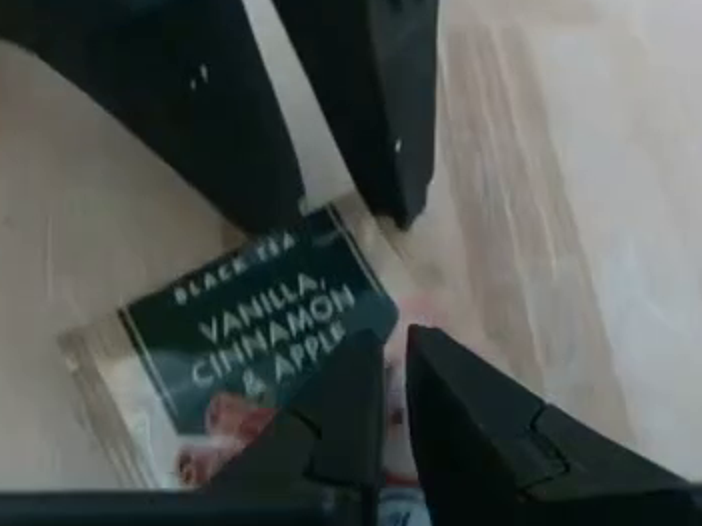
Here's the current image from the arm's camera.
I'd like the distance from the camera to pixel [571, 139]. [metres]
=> roughly 0.144 metres
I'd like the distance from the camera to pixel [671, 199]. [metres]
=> roughly 0.140 metres
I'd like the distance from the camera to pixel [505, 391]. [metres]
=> roughly 0.081 metres
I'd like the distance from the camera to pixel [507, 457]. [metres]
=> roughly 0.065 metres
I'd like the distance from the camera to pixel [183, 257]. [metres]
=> roughly 0.124 metres
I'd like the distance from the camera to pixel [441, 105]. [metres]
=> roughly 0.144 metres
